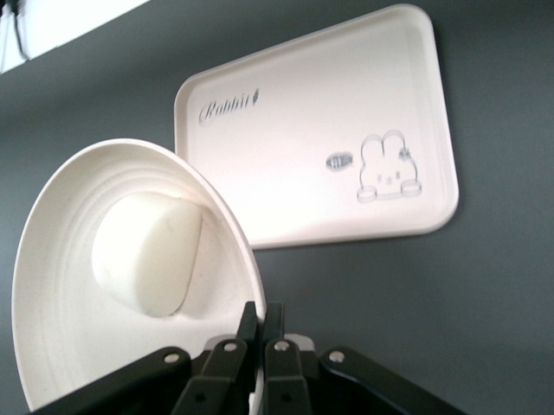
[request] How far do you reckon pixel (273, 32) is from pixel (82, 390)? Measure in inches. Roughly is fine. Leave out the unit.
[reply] 15
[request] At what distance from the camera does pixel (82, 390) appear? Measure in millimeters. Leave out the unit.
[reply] 97
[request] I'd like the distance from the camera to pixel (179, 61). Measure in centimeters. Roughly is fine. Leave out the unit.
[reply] 44
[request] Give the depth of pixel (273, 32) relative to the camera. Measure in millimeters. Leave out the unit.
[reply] 385
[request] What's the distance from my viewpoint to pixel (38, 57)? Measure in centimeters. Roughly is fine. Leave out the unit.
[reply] 57
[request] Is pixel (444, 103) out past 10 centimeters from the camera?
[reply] yes
